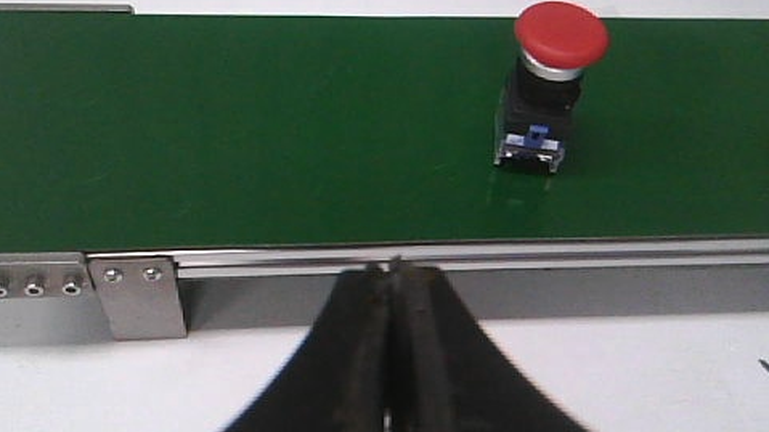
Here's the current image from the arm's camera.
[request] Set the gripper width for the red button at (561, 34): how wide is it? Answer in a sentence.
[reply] The width across the red button at (561, 34) works out to 37 millimetres.
